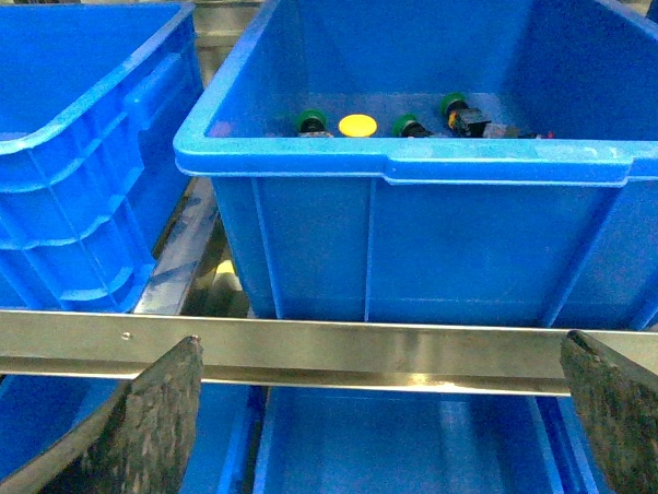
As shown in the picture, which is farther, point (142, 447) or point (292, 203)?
point (292, 203)

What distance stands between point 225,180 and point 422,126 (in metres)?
0.365

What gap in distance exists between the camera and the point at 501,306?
12.12 inches

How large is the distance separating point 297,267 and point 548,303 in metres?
0.175

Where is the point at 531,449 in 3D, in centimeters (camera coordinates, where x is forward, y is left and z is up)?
(66.0, -31.2, -31.2)

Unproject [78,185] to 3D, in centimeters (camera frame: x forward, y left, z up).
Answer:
(28.8, 16.6, 4.1)

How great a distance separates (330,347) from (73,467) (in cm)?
24.7

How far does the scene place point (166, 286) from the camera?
0.357 meters

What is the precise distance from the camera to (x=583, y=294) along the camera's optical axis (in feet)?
0.974

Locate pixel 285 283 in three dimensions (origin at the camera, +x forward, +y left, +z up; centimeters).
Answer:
(30.6, 3.0, -2.6)

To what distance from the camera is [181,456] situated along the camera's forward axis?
0.293 ft

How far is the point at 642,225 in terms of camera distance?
25.1 centimetres

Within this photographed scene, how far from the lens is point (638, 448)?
3.05 inches

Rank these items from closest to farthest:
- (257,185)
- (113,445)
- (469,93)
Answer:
(113,445) → (257,185) → (469,93)

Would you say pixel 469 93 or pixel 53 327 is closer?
pixel 53 327

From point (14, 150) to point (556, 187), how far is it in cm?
29.8

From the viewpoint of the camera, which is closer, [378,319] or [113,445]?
[113,445]

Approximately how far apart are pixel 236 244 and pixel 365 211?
0.088 m

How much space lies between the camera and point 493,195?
237mm

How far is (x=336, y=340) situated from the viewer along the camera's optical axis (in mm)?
299

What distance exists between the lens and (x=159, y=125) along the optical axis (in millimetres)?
391

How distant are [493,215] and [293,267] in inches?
5.11

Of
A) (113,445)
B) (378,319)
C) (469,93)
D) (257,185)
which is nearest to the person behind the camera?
(113,445)
